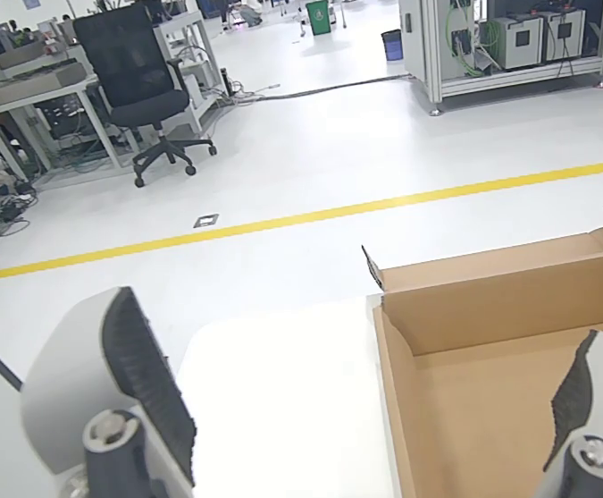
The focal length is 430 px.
> Is point (588, 46) at less than 2 m from the camera?
A) No
B) Yes
A) No
> Is point (270, 13) at less than 5 m from the camera?
A) No
B) Yes
A) No
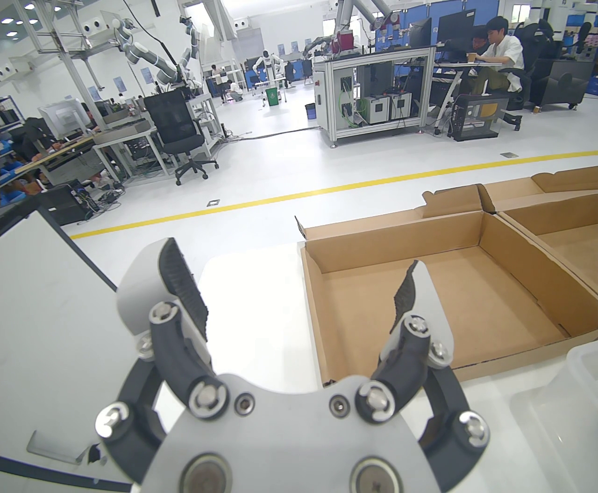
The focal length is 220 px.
> Is point (108, 437) at less than 0.026 m from the camera?
A) Yes
B) No
B) No
> Is point (411, 299) at less than 0.2 m from the camera?
A) Yes
B) No
A) Yes
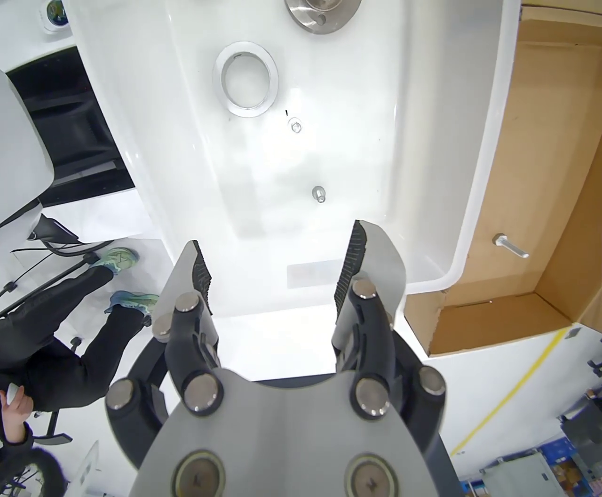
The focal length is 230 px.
> Is point (222, 249) at less than 0.2 m from the camera?
A) Yes
B) No
B) No
> Is point (387, 119) at less than 0.1 m from the camera?
A) Yes
B) No
B) No
